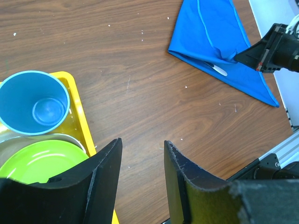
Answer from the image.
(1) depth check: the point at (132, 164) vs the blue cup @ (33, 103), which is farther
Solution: The point at (132, 164).
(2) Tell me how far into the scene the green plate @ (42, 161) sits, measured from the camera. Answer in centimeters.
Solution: The green plate @ (42, 161) sits about 29.9 cm away.
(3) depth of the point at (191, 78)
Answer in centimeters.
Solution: Looks like 50.2 cm.
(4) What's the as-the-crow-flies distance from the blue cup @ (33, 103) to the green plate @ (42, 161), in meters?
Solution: Around 0.115 m.
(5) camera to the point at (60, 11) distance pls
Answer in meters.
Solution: It's about 0.390 m away.
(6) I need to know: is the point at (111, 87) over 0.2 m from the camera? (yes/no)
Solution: yes
